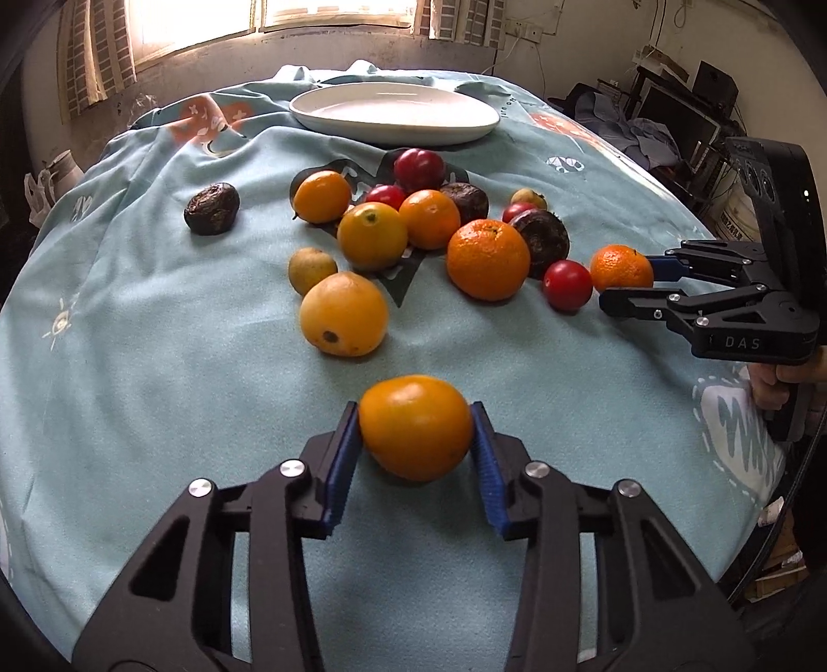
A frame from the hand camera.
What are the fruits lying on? They are lying on a blue-green cloth with printed patterns.
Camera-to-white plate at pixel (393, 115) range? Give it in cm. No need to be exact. 34
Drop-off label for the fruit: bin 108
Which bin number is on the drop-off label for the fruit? The label says bin 108.
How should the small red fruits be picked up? Grip them gently, since squeezing too hard could bruise or crush them.
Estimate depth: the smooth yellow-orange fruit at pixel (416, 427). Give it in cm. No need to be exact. 10
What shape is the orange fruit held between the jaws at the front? It is roundish, like a slightly uneven ball.
